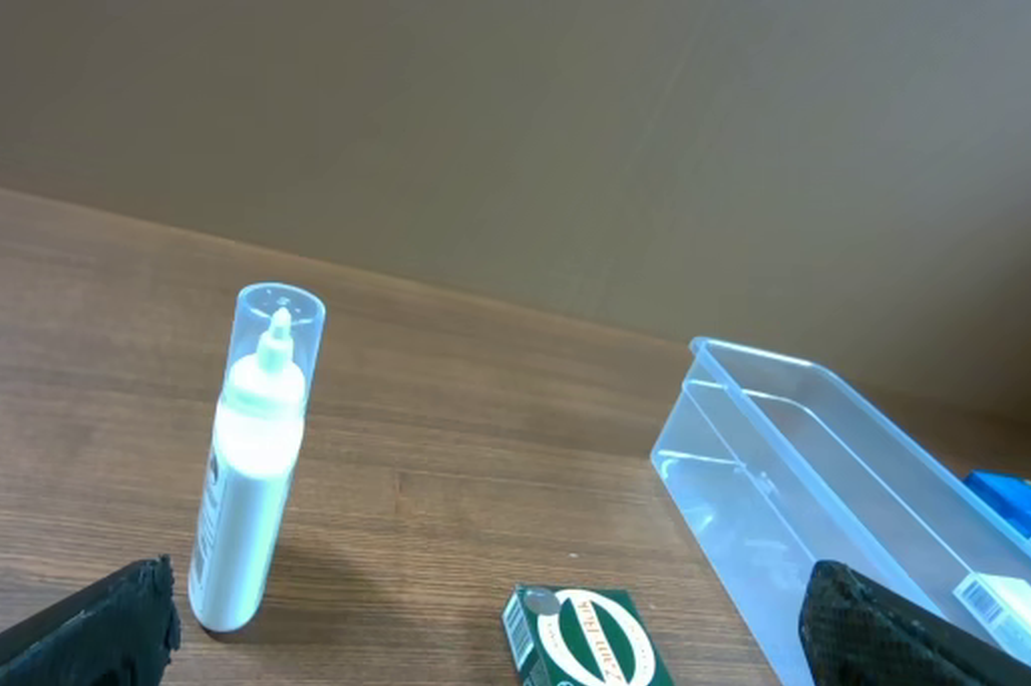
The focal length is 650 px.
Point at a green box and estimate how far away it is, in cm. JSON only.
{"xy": [592, 652], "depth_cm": 28.1}
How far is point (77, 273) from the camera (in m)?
0.45
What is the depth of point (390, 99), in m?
0.53
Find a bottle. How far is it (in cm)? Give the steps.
Pixel: (253, 472)
Opposite edges: (209, 451), (294, 467)
Span in pixels = √((294 - 209)² + (467 - 451)²) = 86 px
Actual span ≈ 2.9 cm
Distance from the camera = focal length · actual span / span in pixels = 650 · 2.9 / 86 = 21.9 cm
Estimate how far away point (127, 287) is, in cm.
45.7
